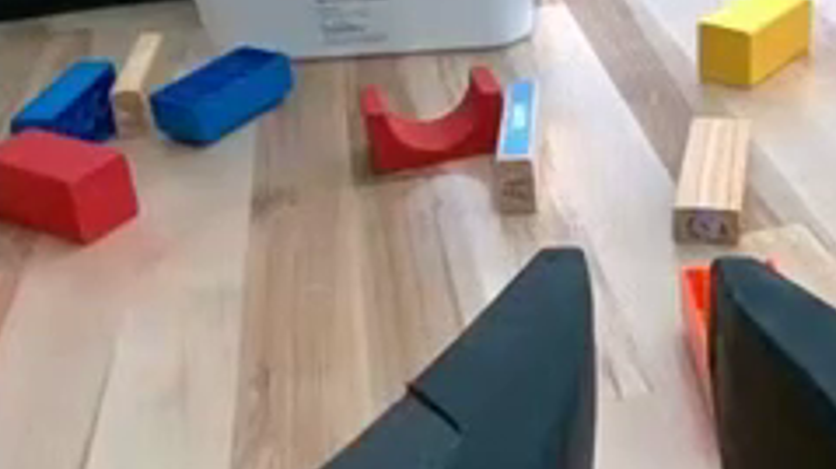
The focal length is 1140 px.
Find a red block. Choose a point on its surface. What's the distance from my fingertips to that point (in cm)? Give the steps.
Where the fingertips would meet: at (660, 298), depth ≈ 10.9 cm
Red block: at (57, 180), depth ≈ 45.0 cm
Ahead = object depth - fingertip depth = 45.0 - 10.9 = 34.1 cm
Right of the fingertips ≈ -20.7 cm
Down from the fingertips ≈ 1.1 cm
Distance = sqrt(ahead^2 + right^2 + down^2) = sqrt(34.1^2 + (-20.7)^2 + 1.1^2) = 39.9 cm
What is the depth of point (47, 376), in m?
0.38
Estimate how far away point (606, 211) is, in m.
0.45
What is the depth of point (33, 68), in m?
0.64
